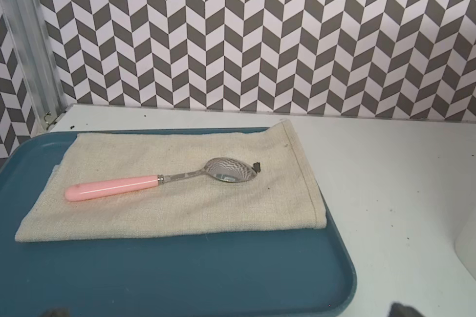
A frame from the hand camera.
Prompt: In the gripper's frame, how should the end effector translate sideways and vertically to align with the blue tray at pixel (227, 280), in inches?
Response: 0.4 right, then 4.8 down

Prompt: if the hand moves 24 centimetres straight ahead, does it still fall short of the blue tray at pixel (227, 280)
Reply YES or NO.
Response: NO

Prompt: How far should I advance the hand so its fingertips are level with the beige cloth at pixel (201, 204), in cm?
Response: 17.2

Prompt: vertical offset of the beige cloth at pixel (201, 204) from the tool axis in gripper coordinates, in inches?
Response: 4.1 down

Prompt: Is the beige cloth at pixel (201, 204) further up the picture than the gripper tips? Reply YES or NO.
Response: YES

